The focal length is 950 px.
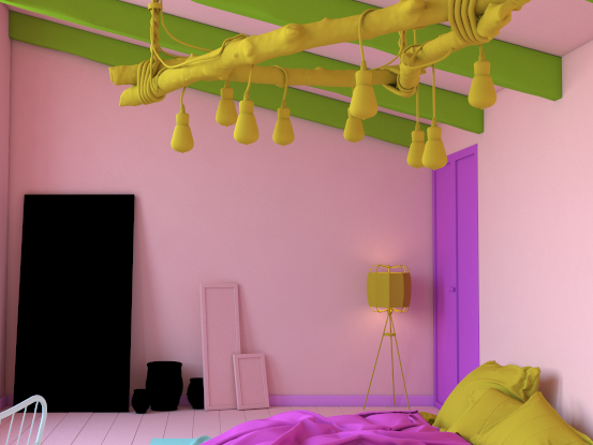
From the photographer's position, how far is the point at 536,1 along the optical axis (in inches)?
221

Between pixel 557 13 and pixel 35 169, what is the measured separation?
5970 mm

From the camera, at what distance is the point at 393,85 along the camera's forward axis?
4.78 m

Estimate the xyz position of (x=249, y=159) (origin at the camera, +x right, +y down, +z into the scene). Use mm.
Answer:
(-501, -670, 10051)

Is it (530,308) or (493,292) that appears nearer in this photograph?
(530,308)

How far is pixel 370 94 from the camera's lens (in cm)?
342

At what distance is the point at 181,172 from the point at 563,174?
15.0 feet

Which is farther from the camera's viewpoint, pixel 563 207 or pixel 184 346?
pixel 184 346

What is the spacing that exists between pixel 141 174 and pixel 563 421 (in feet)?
17.6

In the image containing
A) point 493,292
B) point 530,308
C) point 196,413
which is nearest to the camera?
point 530,308

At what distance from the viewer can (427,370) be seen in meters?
10.2

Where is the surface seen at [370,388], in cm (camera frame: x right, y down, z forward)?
(77, 174, 1010)

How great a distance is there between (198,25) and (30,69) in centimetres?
259

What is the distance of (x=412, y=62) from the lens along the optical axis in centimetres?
391

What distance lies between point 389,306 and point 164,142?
2891 mm

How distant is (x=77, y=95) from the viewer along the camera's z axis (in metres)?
9.90

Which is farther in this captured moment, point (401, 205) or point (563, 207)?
point (401, 205)

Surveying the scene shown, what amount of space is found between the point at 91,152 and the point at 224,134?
1.42 m

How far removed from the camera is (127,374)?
948 cm

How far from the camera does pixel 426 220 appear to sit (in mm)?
10214

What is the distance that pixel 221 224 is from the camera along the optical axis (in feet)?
32.8

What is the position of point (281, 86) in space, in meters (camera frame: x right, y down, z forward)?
(-0.07, -0.64, 4.45)

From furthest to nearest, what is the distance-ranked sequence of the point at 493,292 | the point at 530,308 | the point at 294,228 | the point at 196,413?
1. the point at 294,228
2. the point at 196,413
3. the point at 493,292
4. the point at 530,308
